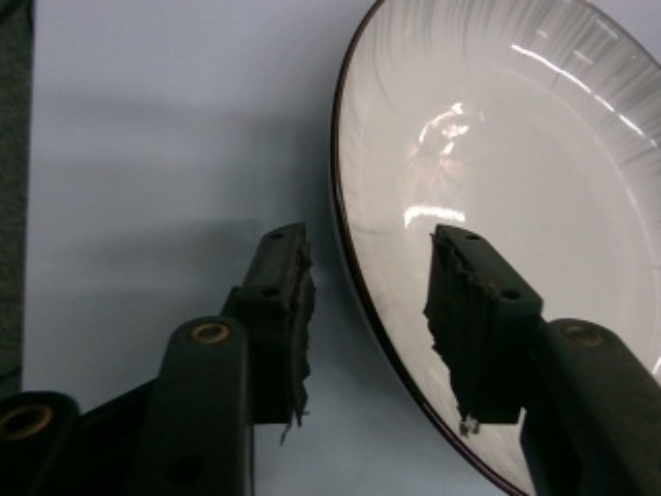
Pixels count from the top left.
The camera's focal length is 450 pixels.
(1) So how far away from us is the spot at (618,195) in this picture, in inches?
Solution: 7.3
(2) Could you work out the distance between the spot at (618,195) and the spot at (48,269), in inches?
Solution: 8.1
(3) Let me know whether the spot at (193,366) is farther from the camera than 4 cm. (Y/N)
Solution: Y
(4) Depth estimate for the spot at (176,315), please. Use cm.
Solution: 11.2
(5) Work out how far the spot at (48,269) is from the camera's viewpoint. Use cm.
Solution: 10.3
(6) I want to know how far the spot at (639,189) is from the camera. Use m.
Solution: 0.185
